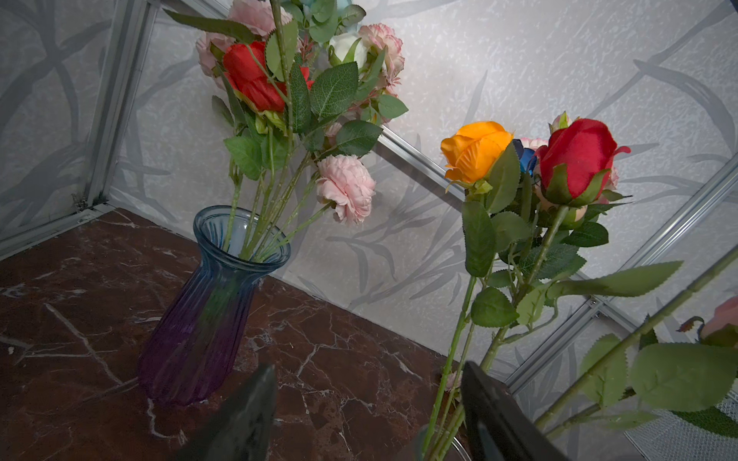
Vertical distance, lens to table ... 37.9 cm.
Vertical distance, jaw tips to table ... 31.0 cm.
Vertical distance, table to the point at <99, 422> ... 0.0 cm.
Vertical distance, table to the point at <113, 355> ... 0.0 cm.
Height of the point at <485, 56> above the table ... 60.4 cm.
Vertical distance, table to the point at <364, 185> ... 32.9 cm.
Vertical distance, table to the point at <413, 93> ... 47.6 cm.
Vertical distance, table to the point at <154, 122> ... 16.6 cm.
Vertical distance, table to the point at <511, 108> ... 56.9 cm.
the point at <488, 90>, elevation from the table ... 56.5 cm.
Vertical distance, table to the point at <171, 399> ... 1.8 cm.
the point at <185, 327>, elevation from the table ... 11.1 cm.
